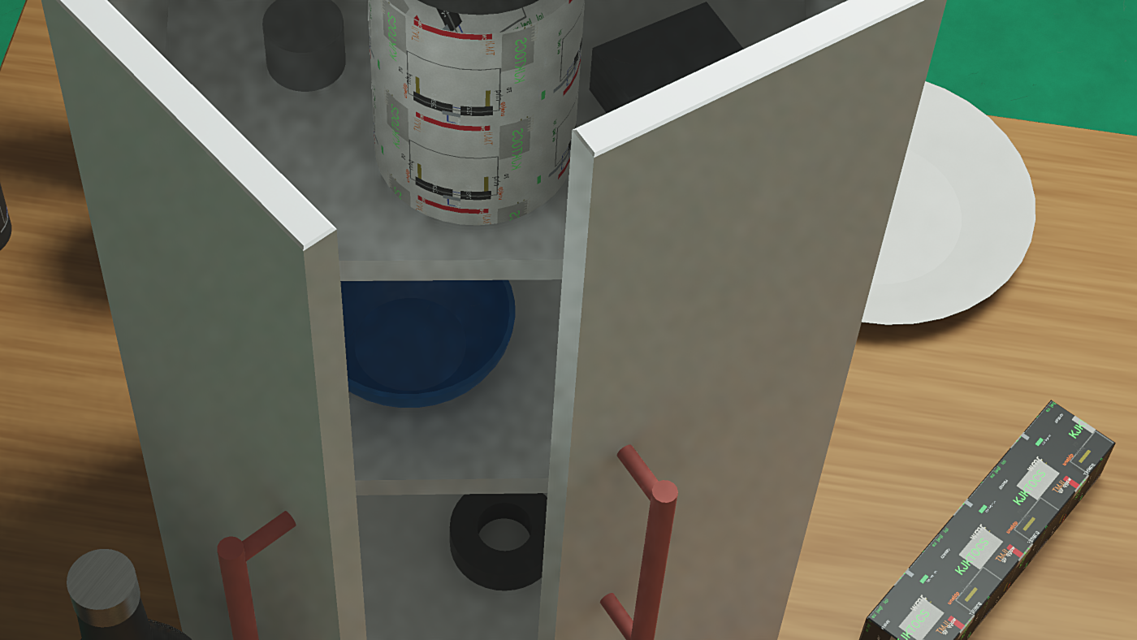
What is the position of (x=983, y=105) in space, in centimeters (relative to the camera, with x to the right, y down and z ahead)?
(43.3, -22.3, 235.7)

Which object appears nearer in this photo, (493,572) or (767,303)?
(767,303)

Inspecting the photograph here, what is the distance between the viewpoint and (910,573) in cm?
130.5

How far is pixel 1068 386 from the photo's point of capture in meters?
1.432

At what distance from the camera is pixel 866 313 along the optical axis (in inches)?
56.34

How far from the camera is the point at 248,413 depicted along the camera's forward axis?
908 mm

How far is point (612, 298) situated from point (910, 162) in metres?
0.702

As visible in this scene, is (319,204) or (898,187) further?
(898,187)

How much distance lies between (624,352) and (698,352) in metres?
0.050

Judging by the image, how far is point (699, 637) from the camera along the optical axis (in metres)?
1.200

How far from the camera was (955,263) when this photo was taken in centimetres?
147.4

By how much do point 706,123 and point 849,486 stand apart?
617mm

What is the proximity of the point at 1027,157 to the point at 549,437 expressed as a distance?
1.725 ft

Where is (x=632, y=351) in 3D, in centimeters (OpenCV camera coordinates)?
(2.6, 1.3, 90.5)

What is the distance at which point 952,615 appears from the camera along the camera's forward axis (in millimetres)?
1291

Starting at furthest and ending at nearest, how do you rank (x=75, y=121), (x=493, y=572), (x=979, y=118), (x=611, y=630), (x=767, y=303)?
(x=979, y=118) → (x=493, y=572) → (x=611, y=630) → (x=767, y=303) → (x=75, y=121)

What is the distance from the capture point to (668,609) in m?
1.143
